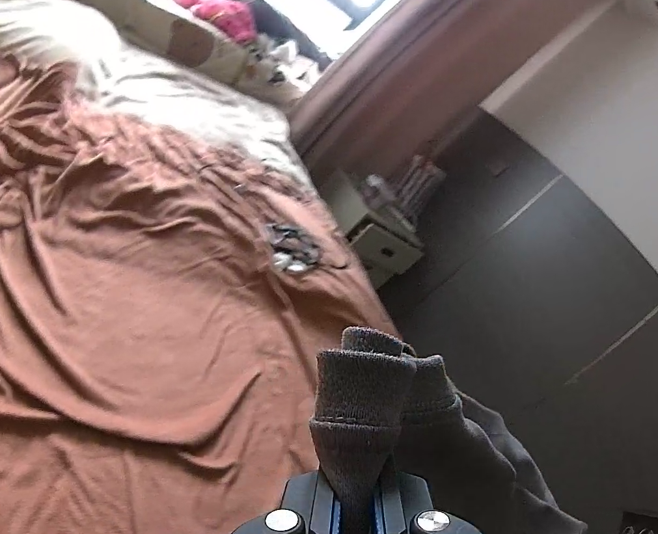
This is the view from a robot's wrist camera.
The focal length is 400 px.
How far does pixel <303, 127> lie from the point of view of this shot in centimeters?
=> 153.2 centimetres
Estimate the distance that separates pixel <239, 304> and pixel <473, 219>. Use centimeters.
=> 139.0 centimetres
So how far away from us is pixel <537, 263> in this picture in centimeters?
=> 146.3 centimetres
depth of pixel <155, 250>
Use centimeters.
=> 55.5 centimetres
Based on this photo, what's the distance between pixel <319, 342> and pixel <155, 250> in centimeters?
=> 30.9 centimetres
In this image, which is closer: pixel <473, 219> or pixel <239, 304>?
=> Pixel <239, 304>
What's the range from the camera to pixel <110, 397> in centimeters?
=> 34.9 centimetres
